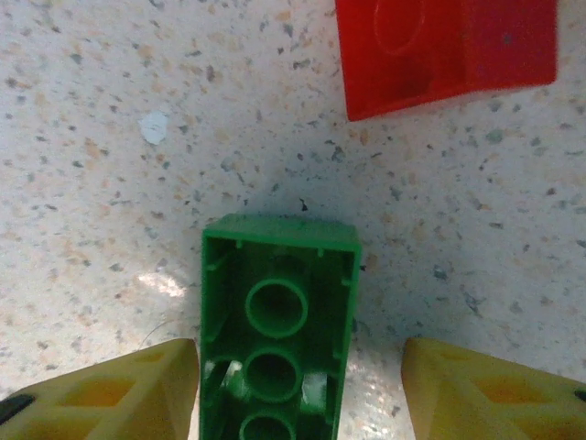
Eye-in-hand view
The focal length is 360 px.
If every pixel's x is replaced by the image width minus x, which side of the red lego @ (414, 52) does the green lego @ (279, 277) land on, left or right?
Right.
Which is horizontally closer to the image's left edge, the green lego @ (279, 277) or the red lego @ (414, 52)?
The green lego.
